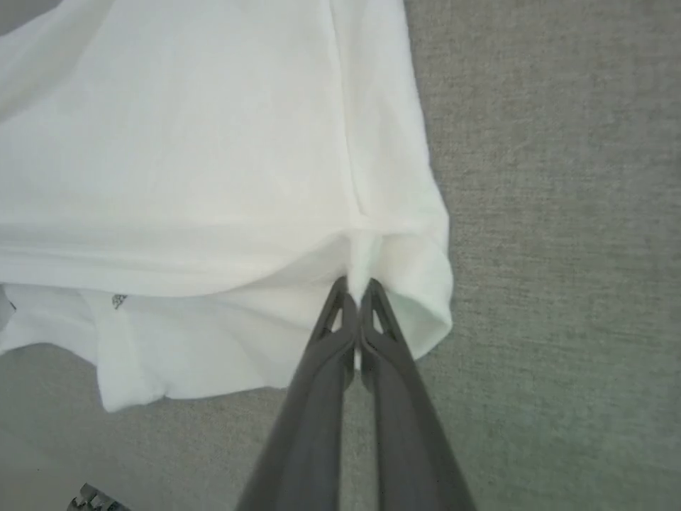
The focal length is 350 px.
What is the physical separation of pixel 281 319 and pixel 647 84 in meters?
0.14

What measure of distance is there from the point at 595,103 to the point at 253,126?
11.9 centimetres

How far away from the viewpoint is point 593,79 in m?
0.10

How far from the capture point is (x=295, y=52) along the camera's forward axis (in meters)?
0.14

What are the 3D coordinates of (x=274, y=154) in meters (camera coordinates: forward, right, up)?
(0.140, -0.026, 0.041)

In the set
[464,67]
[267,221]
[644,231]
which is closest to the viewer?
[644,231]

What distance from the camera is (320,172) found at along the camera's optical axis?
0.420 ft

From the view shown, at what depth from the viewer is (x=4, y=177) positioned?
0.701ft

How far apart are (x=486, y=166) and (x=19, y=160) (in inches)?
10.41

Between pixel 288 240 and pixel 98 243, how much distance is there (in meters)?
0.12

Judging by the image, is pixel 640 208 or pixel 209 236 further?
pixel 209 236

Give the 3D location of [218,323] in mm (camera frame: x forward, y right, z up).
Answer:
(153, -53, -29)

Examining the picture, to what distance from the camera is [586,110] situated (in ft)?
0.32

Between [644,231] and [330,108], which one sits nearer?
[644,231]

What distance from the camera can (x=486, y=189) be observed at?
0.11 metres

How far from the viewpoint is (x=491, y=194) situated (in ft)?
0.35

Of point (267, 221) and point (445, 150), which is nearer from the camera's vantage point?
point (445, 150)

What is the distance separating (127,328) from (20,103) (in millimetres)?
169

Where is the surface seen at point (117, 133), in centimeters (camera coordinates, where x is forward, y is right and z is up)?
(17.9, -11.5, 6.3)

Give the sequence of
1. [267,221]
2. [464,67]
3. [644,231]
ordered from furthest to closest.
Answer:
1. [267,221]
2. [464,67]
3. [644,231]

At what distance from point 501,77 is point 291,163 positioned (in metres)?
0.08

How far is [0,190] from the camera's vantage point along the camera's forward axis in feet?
0.70

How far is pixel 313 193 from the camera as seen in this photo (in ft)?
0.42
